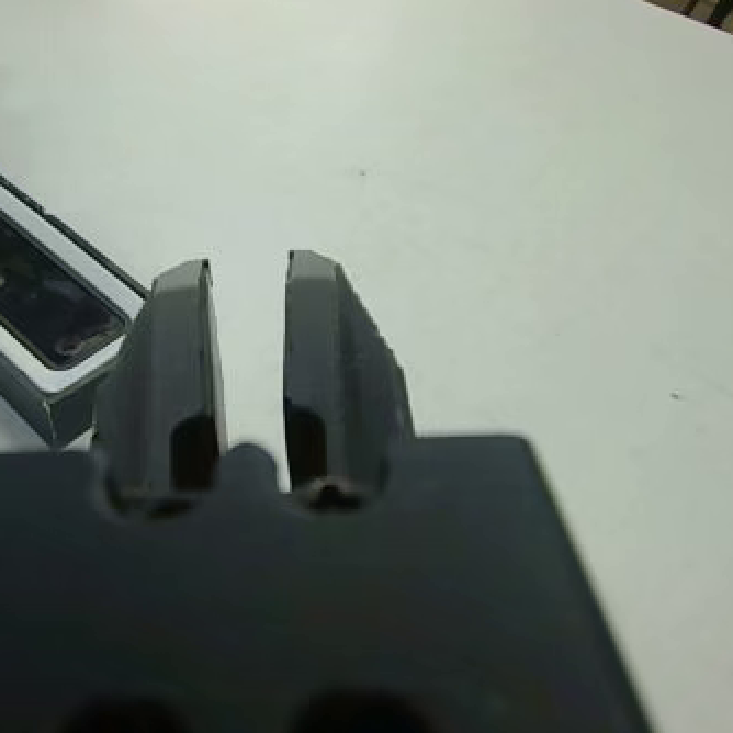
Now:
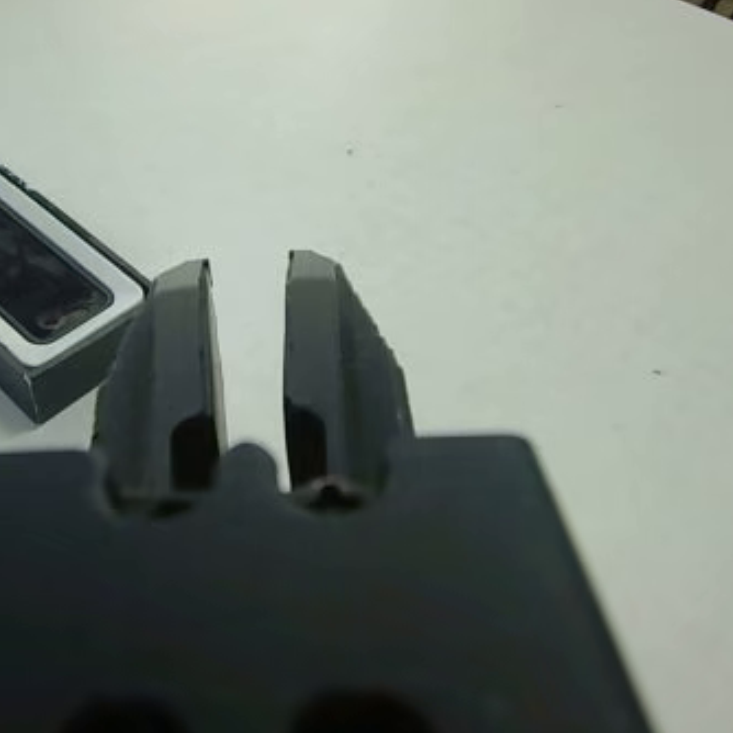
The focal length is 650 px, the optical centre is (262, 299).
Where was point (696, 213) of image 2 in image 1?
[711, 235]
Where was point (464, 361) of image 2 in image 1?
[480, 385]
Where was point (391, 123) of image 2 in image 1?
[404, 144]
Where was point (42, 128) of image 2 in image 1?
[58, 150]
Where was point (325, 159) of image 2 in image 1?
[339, 180]
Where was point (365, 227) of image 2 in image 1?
[379, 249]
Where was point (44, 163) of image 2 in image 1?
[60, 185]
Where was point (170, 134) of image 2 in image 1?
[184, 156]
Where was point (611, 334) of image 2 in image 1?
[628, 358]
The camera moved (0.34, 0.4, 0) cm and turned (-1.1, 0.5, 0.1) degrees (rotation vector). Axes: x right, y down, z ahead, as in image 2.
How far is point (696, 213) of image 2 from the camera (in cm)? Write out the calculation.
Same point in image 1: (711, 235)
Lens distortion: small
With the camera's turn undone = (711, 235) rotated by (1.1, -0.5, -0.1) degrees = (703, 222)
Disparity in y = 222 − 213 = 9 px, too small to triangulate
Estimated depth ≈ 30.3 cm
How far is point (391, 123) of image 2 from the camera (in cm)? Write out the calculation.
Same point in image 1: (404, 144)
Lens distortion: small
With the camera's turn undone = (404, 144) rotated by (1.1, -0.5, -0.1) degrees = (398, 131)
Disparity in y = 131 − 123 = 8 px, too small to triangulate
Estimated depth ≈ 32.8 cm
